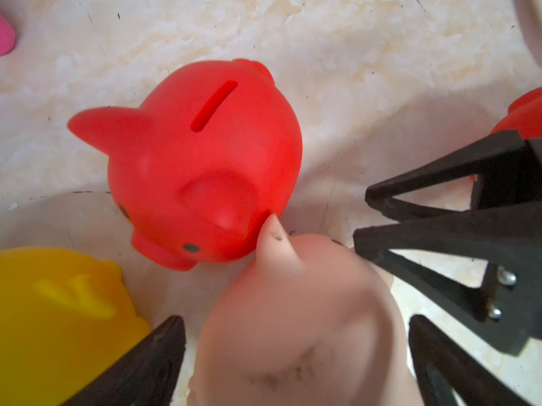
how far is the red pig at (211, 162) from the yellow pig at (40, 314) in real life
0.093 m
